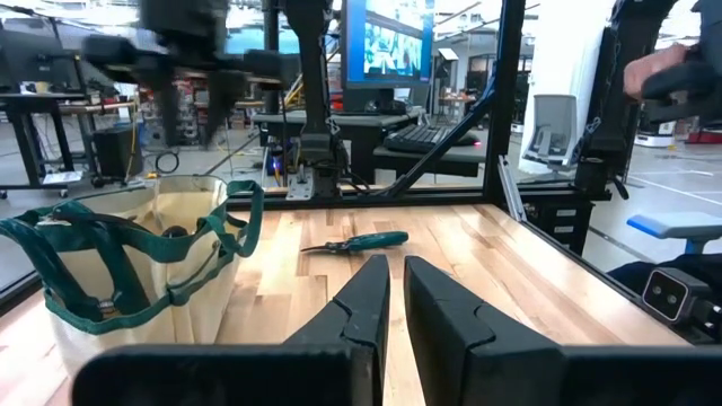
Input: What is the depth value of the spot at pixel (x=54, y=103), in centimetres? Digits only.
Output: 287
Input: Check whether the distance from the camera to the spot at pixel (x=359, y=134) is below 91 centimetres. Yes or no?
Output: No.
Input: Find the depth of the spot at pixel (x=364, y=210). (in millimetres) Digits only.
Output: 681
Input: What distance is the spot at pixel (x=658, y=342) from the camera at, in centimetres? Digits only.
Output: 36
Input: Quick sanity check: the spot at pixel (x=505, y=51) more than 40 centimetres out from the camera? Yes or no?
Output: Yes.
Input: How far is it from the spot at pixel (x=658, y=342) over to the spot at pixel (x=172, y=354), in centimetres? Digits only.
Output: 47
